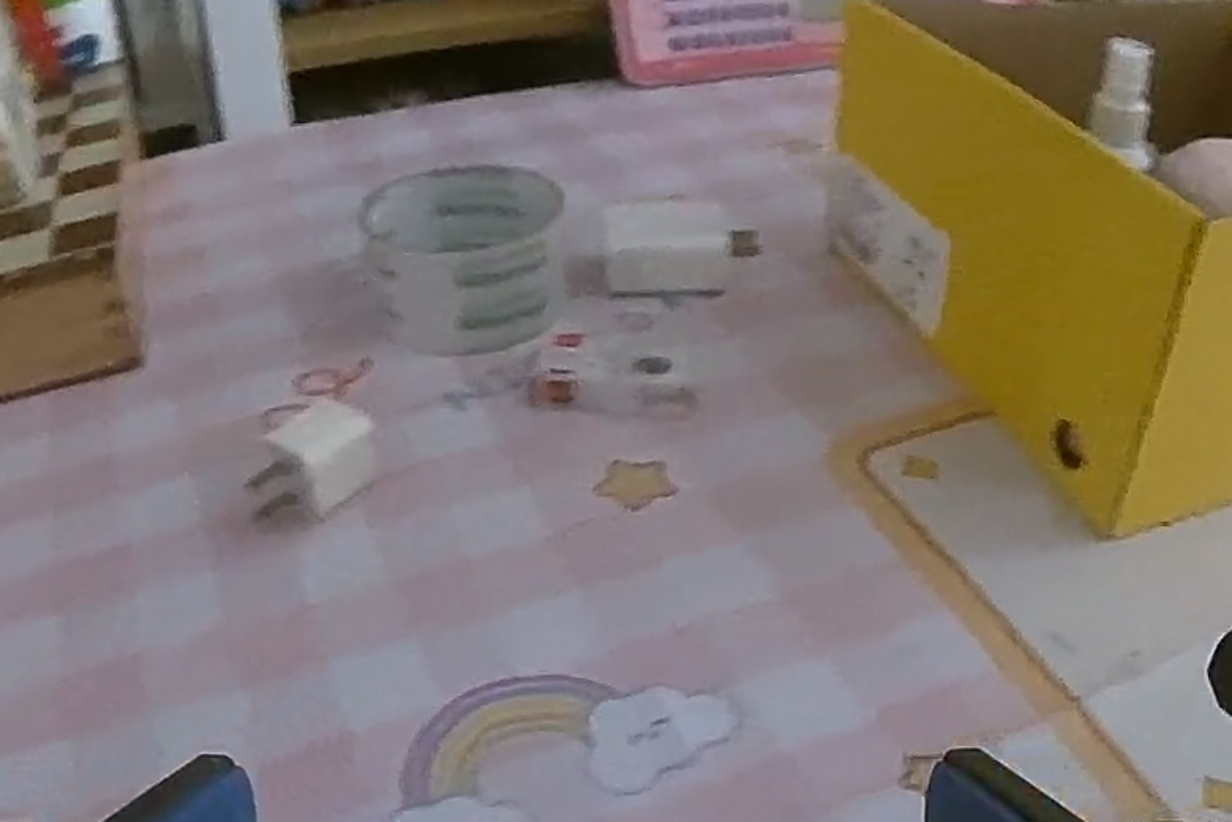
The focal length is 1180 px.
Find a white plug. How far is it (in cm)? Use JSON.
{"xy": [321, 467], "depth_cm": 36.8}
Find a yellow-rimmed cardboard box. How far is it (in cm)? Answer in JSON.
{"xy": [1172, 359], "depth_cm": 31.8}
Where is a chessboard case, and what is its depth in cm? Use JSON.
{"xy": [15, 302], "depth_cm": 41.7}
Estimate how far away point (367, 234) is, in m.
0.443
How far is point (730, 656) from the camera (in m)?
0.332
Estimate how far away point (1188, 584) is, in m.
0.348
